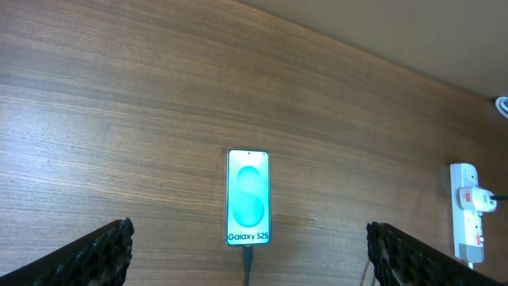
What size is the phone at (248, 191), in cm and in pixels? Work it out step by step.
Physical size ≈ 14.4 cm
Opposite edges: (248, 150), (248, 244)
Size in pixels = 244 − 150 = 94 px
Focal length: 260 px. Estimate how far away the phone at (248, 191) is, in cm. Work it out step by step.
Depth = focal length × physical size / size in pixels = 260 × 14.4 / 94 = 39.8 cm
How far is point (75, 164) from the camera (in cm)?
33.9
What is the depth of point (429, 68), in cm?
60.1
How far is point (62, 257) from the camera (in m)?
0.065
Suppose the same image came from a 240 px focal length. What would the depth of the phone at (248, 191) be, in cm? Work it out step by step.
Depth = focal length × physical size / size in pixels = 240 × 14.4 / 94 = 36.8 cm
